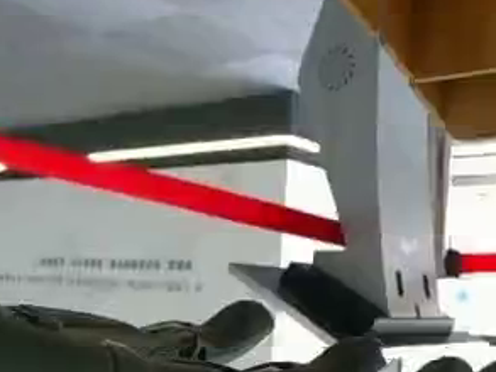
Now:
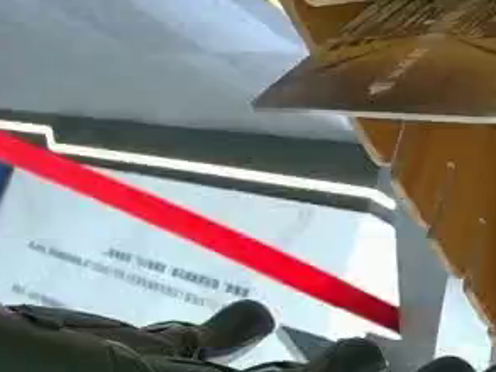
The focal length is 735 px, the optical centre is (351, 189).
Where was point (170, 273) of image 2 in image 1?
[107, 266]
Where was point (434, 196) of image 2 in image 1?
out of view
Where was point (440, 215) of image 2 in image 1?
out of view
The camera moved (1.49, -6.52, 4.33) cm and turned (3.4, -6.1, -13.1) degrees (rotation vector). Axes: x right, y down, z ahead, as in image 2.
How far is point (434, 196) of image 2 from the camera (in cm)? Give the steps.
Same point in image 1: out of view, so can't triangulate
Depth: about 22.0 cm
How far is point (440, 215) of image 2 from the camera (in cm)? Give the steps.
Same point in image 1: out of view, so can't triangulate
Depth: about 22.3 cm
